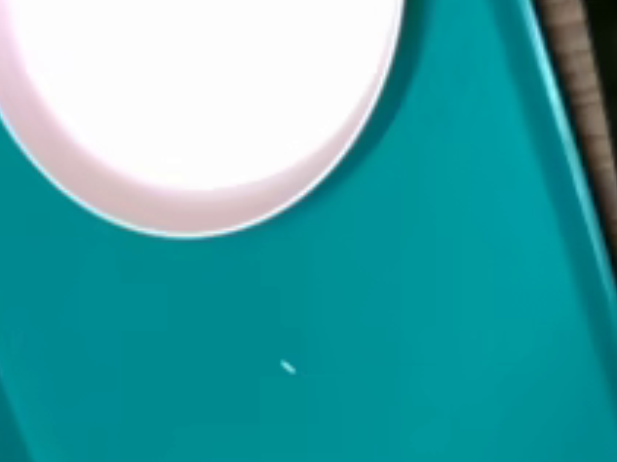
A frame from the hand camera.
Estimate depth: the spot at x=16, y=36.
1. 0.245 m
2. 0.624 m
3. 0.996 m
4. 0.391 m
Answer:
4. 0.391 m
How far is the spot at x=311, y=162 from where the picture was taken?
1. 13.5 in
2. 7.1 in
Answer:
1. 13.5 in
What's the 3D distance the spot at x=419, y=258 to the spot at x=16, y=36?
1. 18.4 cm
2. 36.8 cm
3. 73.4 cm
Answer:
1. 18.4 cm
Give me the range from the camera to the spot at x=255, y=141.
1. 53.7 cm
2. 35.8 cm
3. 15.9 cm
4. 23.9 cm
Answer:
2. 35.8 cm
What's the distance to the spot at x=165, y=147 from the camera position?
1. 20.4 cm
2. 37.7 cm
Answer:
2. 37.7 cm
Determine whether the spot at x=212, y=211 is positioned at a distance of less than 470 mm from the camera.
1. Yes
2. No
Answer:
1. Yes
